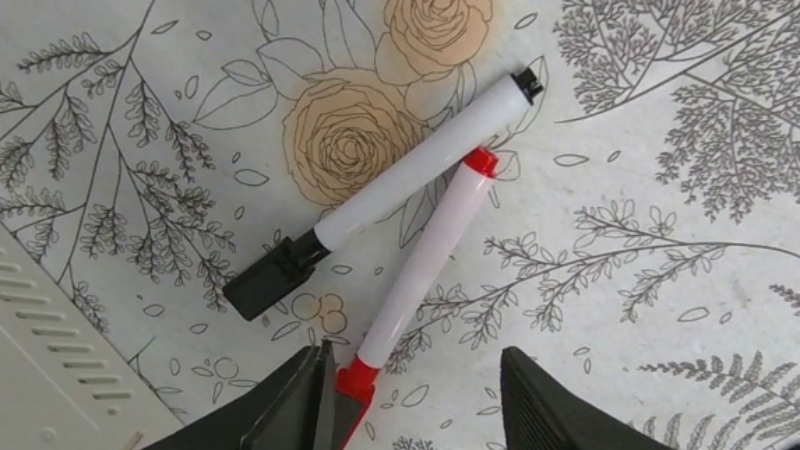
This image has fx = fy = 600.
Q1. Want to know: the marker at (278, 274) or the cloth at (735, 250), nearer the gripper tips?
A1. the marker

